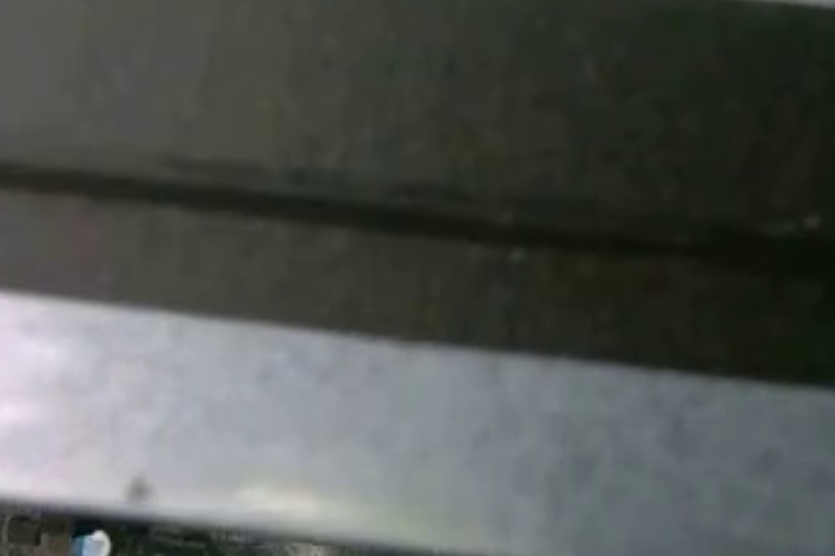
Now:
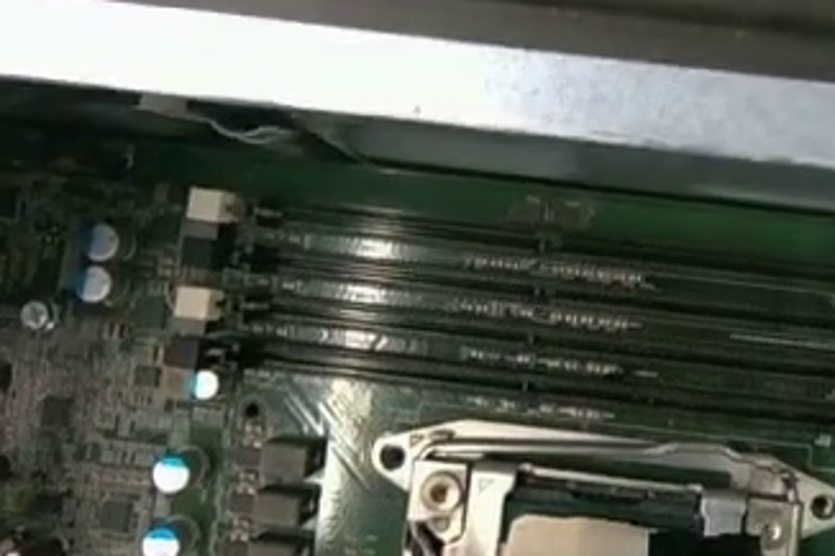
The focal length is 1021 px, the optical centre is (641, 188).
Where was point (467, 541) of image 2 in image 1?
out of view
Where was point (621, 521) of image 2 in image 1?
out of view
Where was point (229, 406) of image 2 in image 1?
out of view
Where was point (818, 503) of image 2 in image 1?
out of view
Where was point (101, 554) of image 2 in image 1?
out of view
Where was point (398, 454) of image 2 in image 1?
out of view
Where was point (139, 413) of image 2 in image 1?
out of view
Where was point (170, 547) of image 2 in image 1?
out of view
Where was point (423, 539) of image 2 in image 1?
out of view
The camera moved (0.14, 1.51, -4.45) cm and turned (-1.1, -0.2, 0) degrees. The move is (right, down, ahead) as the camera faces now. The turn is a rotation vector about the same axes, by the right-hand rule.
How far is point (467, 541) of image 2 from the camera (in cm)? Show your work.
In image 1: out of view, so can't triangulate
Estimated depth ~ 21.2 cm
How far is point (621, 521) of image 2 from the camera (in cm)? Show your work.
In image 1: out of view, so can't triangulate
Estimated depth ~ 21.4 cm
